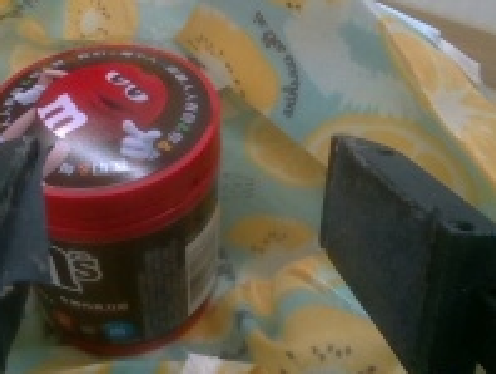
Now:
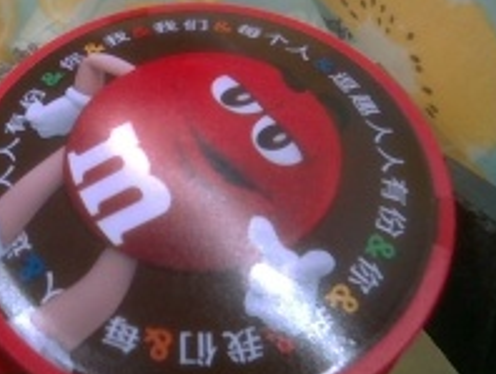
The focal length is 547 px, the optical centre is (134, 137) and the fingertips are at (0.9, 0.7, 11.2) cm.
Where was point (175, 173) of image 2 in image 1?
[89, 109]
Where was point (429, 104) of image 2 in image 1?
[240, 89]
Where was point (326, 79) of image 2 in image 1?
[163, 69]
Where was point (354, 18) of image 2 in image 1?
[197, 50]
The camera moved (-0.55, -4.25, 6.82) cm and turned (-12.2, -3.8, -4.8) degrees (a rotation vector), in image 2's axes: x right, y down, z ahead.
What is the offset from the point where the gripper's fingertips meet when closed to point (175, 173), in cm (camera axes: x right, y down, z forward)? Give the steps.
Match in image 1: (89, 109)
Lens distortion: small
Corrected for the turn = (89, 109) rotated by (12.2, 3.8, 4.8) degrees = (132, -13)
Shift in y = -13 - 173 = -186 px
Pixels from centre = -13 - 137 = -150 px
Depth = (focal length * move down - pixels from centre * move ahead) / shift = (547 * (-4.25) - (-150) * 6.82) / (-186) = (-2324.75 - (-1023)) / (-186) = -1301.75 / (-186) = 7.0 cm
Right of the camera = (x - centre x) * depth / focal length = (175 - 134) * 7.0 / 547 = 0.5 cm
Down from the camera = (y - centre y) * depth / focal length = (173 - 137) * 7.0 / 547 = 0.5 cm
Offset = (right, down, depth) - fingertips = (0.5, 0.5, 7.0) - (0.9, 0.7, 11.2) = (-0.4, -0.2, -4.2) cm
Is that point where the fingertips would close? maybe
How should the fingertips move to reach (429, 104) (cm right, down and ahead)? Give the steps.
Match in image 1: (240, 89)
Lens distortion: small
Corrected for the turn = (240, 89) rotated by (12.2, 3.8, 4.8) degrees = (292, -23)
Shift in x = 292 - 429 = -137 px
Pixels from centre = 292 - 134 = 158 px
Depth = (focal length * move right - pixels from centre * move ahead) / shift = (547 * (-0.55) - 158 * 6.82) / (-137) = (-300.85 - 1077.56) / (-137) = -1378.41 / (-137) = 10.1 cm
Right of the camera = (x - centre x) * depth / focal length = (429 - 134) * 10.1 / 547 = 5.4 cm
Down from the camera = (y - centre y) * depth / focal length = (104 - 137) * 10.1 / 547 = -0.6 cm
Offset = (right, down, depth) - fingertips = (5.4, -0.6, 10.1) - (0.9, 0.7, 11.2) = (4.5, -1.3, -1.1) cm
Is that point where the fingertips would close? maybe
